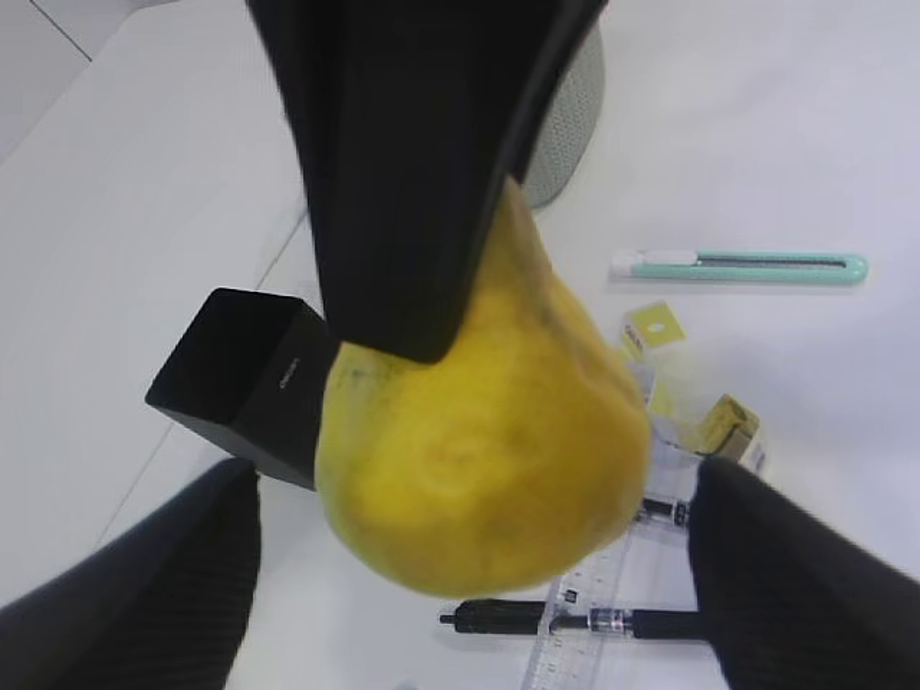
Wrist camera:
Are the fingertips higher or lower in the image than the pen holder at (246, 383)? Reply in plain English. The fingertips are lower in the image.
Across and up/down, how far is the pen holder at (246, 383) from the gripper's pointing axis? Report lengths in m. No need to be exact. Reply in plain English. To line the gripper up with the pen holder at (246, 383) in its own frame, it should move 0.11 m left and 0.08 m down.
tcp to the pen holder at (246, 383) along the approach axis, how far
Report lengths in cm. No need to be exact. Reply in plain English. The approach-axis offset between the TCP and the pen holder at (246, 383) is 21 cm.
